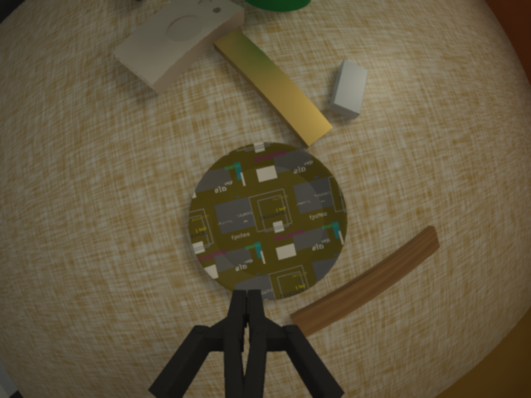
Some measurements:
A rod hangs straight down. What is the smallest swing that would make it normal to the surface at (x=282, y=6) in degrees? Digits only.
87
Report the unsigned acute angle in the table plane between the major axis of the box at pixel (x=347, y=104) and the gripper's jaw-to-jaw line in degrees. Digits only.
70
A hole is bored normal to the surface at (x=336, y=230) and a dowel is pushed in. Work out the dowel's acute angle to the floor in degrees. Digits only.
60
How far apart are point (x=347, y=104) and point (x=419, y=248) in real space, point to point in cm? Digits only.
17.6
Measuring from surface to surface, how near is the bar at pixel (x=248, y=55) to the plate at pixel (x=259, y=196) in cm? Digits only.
0.6
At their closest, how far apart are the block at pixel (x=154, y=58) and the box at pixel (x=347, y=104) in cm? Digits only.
12.4
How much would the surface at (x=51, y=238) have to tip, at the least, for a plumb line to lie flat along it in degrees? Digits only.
90
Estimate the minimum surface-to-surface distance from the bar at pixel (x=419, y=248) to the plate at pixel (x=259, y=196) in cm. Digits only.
2.4
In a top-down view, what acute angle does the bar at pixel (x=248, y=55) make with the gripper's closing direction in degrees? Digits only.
53
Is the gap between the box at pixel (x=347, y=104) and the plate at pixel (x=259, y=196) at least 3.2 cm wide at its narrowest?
yes
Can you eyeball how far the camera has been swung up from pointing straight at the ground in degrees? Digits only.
4
